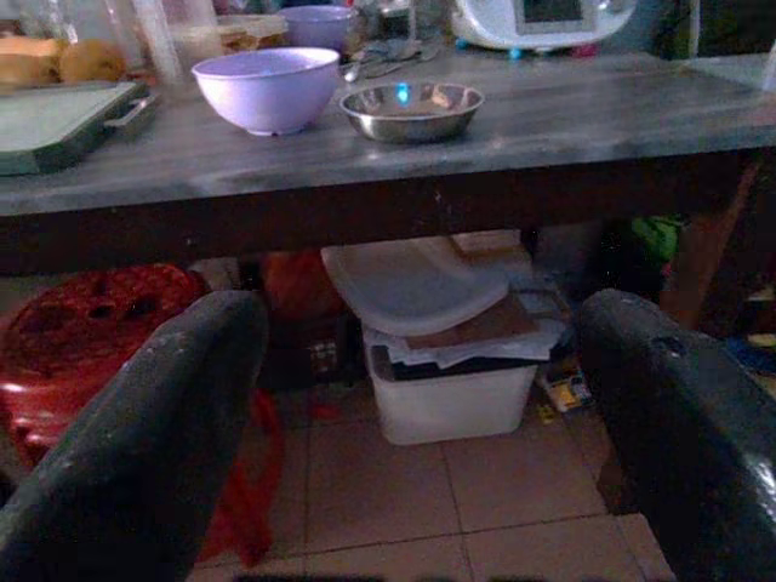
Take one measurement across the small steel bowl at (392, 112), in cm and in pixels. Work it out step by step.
True span ≈ 11.0 cm
Opposite edges: (344, 112), (474, 112)
Span in the image = 474 - 344 = 130 px
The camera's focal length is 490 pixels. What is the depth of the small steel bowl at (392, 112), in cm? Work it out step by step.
Distance from the camera = focal length · true span / span in the image = 490 · 11.0 / 130 = 41.5 cm
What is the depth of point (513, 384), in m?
0.899
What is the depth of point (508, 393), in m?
0.915
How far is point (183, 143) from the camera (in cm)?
44.7
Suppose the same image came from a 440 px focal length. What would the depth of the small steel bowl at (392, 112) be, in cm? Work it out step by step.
Distance from the camera = focal length · true span / span in the image = 440 · 11.0 / 130 = 37.2 cm
